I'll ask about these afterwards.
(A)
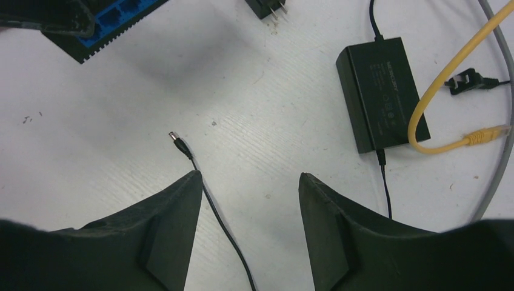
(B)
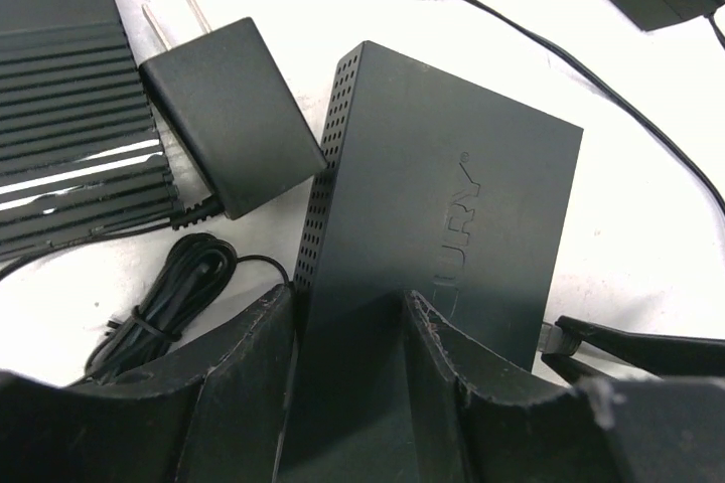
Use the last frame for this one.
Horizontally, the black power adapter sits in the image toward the left.
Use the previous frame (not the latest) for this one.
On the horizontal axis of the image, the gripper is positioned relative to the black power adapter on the left.
